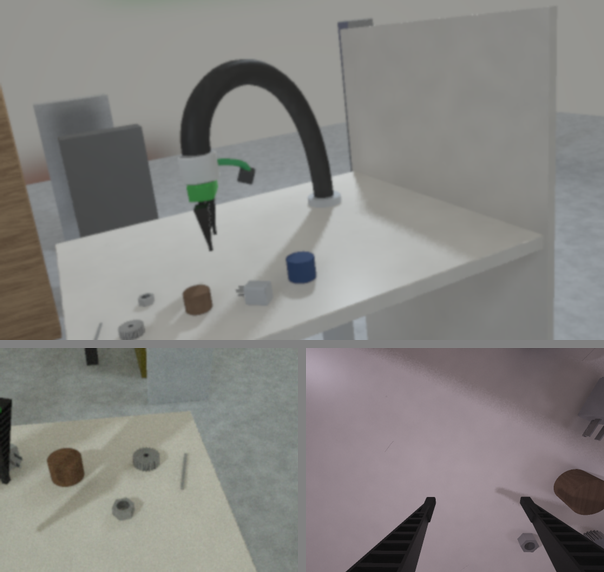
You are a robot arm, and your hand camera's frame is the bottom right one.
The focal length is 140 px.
### Compare the depth of the gear at pixel x=599, y=539 and the cylinder at pixel x=583, y=492. Which is farther?
the gear

### How much is the distance from the cylinder at pixel x=583, y=492 to pixel x=405, y=407 in cm? Roughly is fine. Say it as you would aloud.
twenty-three centimetres

### Looking at this photo, is pixel x=554, y=503 or pixel x=409, y=393 farther from where the picture was taken?
pixel x=554, y=503

### dist the gear at pixel x=599, y=539 to the nut at pixel x=527, y=539 in cm? Roughly is fine. Say it as you would aloud.
eleven centimetres

